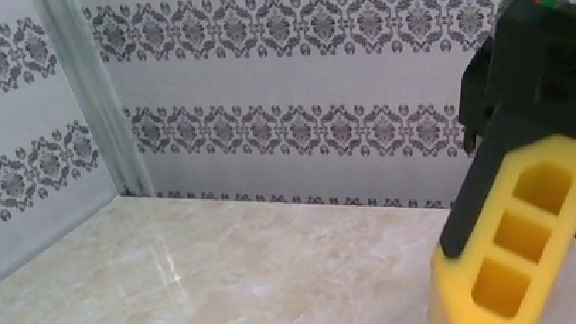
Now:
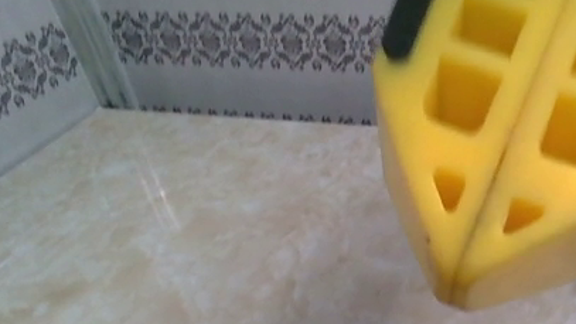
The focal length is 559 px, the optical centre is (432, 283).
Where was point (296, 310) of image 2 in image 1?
out of view
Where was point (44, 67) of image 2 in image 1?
[68, 160]
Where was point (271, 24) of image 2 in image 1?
[281, 115]
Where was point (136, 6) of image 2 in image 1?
[155, 102]
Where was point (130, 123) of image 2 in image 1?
[147, 210]
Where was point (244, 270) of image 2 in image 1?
out of view
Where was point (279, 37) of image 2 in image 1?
[289, 126]
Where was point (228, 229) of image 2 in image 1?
[240, 313]
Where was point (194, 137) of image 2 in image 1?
[207, 222]
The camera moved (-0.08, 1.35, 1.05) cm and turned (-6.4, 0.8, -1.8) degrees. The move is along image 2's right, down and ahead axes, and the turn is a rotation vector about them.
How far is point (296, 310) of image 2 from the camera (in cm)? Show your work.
In image 1: out of view, so can't triangulate
Depth by eye ≈ 44.9 cm
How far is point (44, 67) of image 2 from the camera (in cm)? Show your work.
In image 1: (68, 160)
Lens distortion: too large to triangulate
Depth by eye ≈ 71.6 cm
